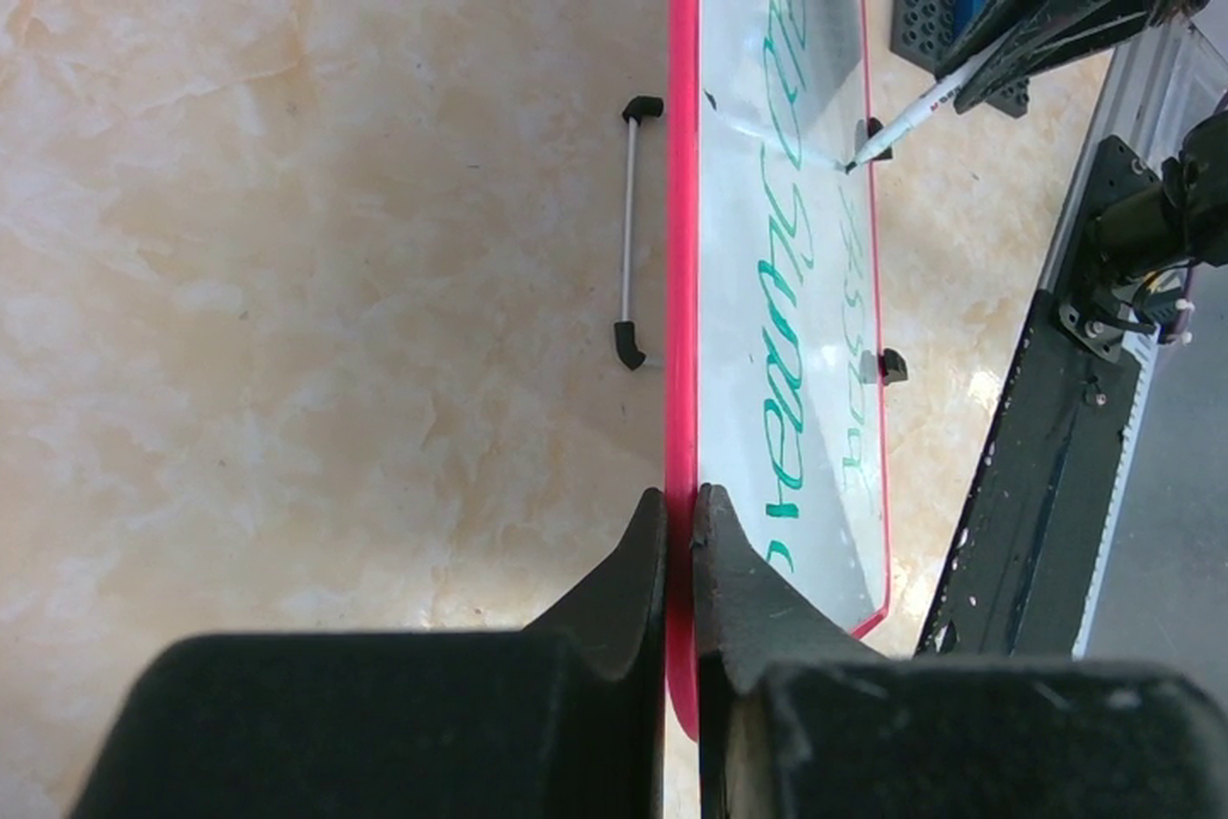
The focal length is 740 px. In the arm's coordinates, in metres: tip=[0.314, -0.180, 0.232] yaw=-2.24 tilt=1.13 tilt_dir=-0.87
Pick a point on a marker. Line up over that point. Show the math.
Marker: at (957, 77)
Where the gripper would land: (501, 546)
Offset right in the picture: about 0.163 m
Offset up in the picture: about 0.203 m
Picture right, in the arm's axes = (cos(yaw), sin(yaw)) = (cos(-2.24), sin(-2.24)) = (-0.620, -0.784)
Picture up, in the arm's axes = (-sin(yaw), cos(yaw)) = (0.784, -0.620)
Move = offset right * picture right + offset up * picture up = 0.163 * (-0.620, -0.784) + 0.203 * (0.784, -0.620) = (0.058, -0.254) m
Goal = tip + move = (0.314, -0.180) + (0.058, -0.254) = (0.372, -0.434) m
Length of the move = sqrt(0.058^2 + (-0.254)^2) = 0.261 m
Lined up before moving (within 0.02 m)? 0.261 >= 0.02, so no
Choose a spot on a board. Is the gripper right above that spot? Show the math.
Board: at (776, 391)
Where the gripper would land: (501, 546)
Offset right in the picture: about 0.043 m
Offset up in the picture: about 0.036 m
Picture right, in the arm's axes = (cos(yaw), sin(yaw)) = (cos(-2.24), sin(-2.24)) = (-0.620, -0.784)
Picture up, in the arm's axes = (-sin(yaw), cos(yaw)) = (0.784, -0.620)
Move = offset right * picture right + offset up * picture up = 0.043 * (-0.620, -0.784) + 0.036 * (0.784, -0.620) = (0.002, -0.056) m
Goal = tip + move = (0.314, -0.180) + (0.002, -0.056) = (0.316, -0.236) m
Length of the move = sqrt(0.002^2 + (-0.056)^2) = 0.056 m
Lined up (within 0.02 m)? 0.056 >= 0.02, so no
